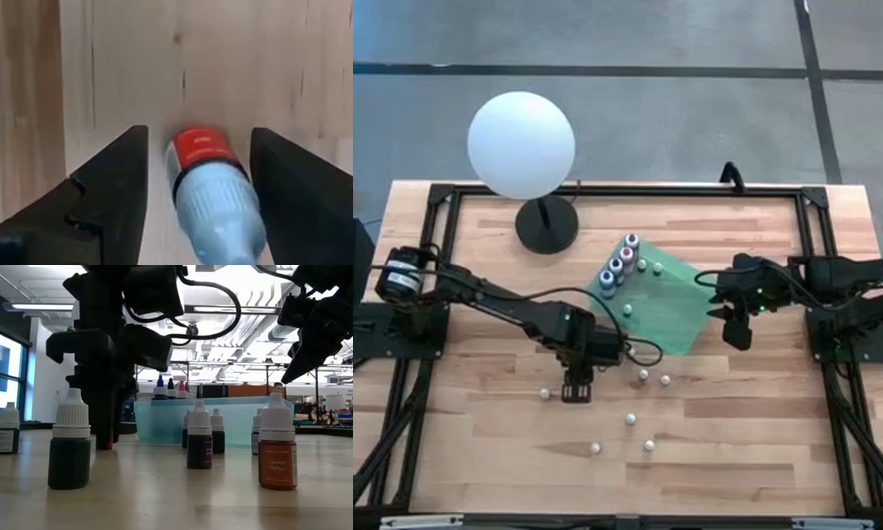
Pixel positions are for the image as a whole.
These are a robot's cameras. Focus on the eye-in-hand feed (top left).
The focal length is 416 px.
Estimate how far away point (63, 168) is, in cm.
11.5
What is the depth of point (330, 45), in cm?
11.5
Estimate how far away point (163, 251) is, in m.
0.124
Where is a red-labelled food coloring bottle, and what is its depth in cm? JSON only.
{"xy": [210, 201], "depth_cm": 8.7}
